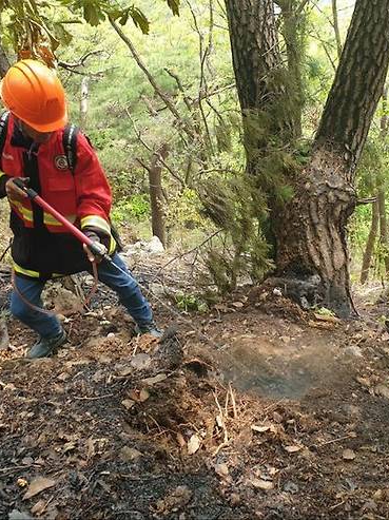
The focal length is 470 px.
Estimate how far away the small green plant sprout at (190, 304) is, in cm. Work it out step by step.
Edges: (176, 302), (207, 303)
Actual size ≈ 28.2 cm
Size in pixels = √((207 - 176)² + (303 - 302)²) = 31 px
Distance from the camera = focal length × actual size / size in pixels = 470 × 28.2 / 31 = 427.5 cm
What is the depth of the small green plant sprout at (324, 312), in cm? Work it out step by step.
Edges: (313, 311), (335, 314)
Actual size ≈ 18.6 cm
Size in pixels = √((335 - 313)² + (314 - 311)²) = 22 px
Distance from the camera = focal length × actual size / size in pixels = 470 × 18.6 / 22 = 397.4 cm
